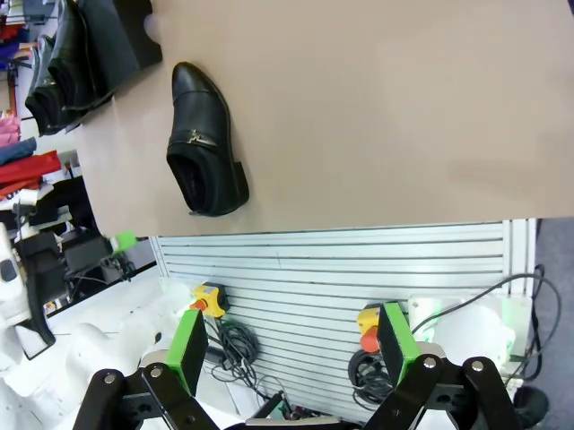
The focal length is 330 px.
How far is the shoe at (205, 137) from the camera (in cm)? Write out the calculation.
Real span ≈ 10.1 cm
Opposite edges: (168, 147), (230, 131)
Span in the image = √((230 - 168)² + (147 - 131)²) = 64 px
Distance = focal length · real span / span in the image = 330 · 10.1 / 64 = 52.1 cm
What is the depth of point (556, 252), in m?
1.002
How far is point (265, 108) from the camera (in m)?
0.472
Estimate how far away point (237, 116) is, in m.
0.504
